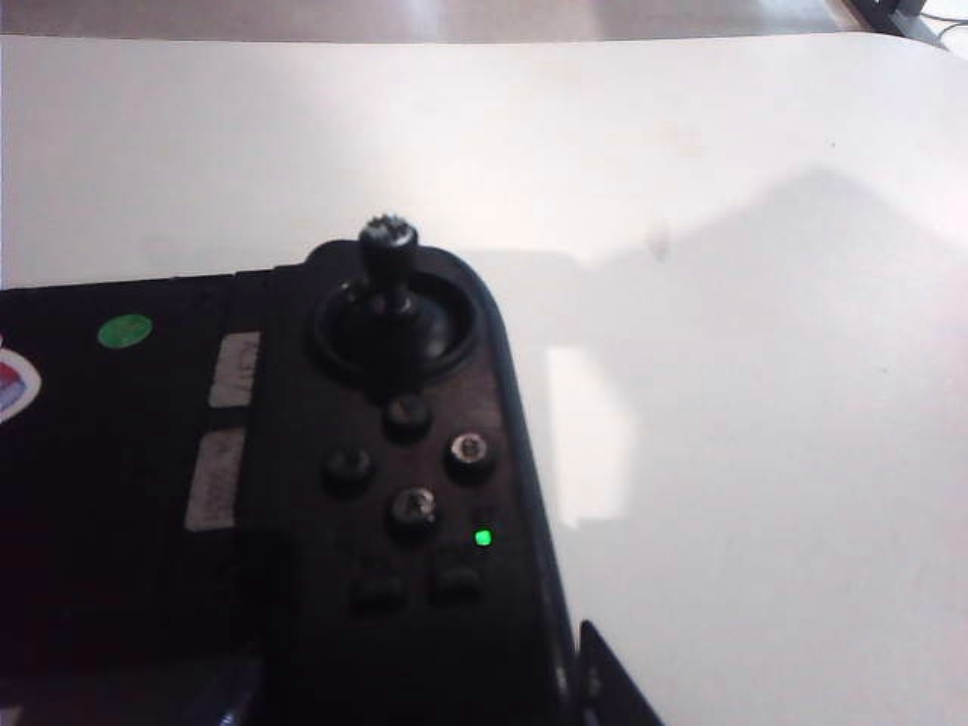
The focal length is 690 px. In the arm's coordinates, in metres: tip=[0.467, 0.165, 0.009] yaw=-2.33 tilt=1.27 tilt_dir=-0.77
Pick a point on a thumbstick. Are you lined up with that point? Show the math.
Thumbstick: pixel (387, 241)
Spot straight below the gripper: (428, 628)
Gap right in the picture ≈ -0.009 m
Gap up in the picture ≈ 0.049 m
Picture right, in the arm's axes = (cos(yaw), sin(yaw)) = (cos(-2.33), sin(-2.33)) = (-0.688, -0.725)
Picture up, in the arm's axes = (-sin(yaw), cos(yaw)) = (0.725, -0.688)
Move = gap right * picture right + gap up * picture up = -0.009 * (-0.688, -0.725) + 0.049 * (0.725, -0.688) = (0.042, -0.027) m
Target = tip + move = (0.467, 0.165) + (0.042, -0.027) = (0.509, 0.138) m
Distance to move = sqrt(0.042^2 + (-0.027)^2) = 0.050 m
Lined up (within 0.02 m)? 0.050 >= 0.02, so no
